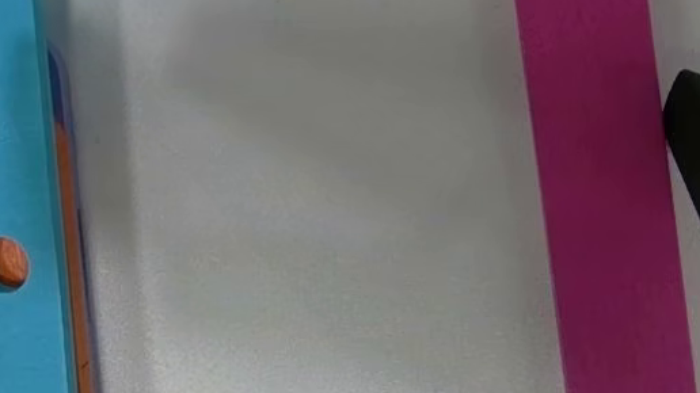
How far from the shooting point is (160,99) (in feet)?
0.475

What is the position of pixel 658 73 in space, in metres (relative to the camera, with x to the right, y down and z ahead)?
(0.045, -0.018, 0.134)

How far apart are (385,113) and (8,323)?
0.232 feet

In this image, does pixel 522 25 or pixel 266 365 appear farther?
pixel 266 365

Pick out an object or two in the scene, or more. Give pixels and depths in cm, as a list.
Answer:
- pink strip [586, 94]: 13.0 cm

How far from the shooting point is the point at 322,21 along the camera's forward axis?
0.457ft

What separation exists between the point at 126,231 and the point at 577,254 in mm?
73

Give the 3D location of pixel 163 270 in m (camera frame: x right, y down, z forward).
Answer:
(-0.032, 0.013, 0.150)

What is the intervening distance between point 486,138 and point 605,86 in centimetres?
1.9

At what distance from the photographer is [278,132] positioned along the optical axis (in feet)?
0.469

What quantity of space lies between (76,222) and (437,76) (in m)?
0.065

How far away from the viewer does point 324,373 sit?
14.9 cm

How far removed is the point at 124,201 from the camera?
0.149 meters

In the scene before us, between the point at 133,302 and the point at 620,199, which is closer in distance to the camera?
the point at 620,199

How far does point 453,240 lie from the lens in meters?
0.142

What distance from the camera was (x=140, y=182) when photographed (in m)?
0.148

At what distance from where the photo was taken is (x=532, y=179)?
139 millimetres
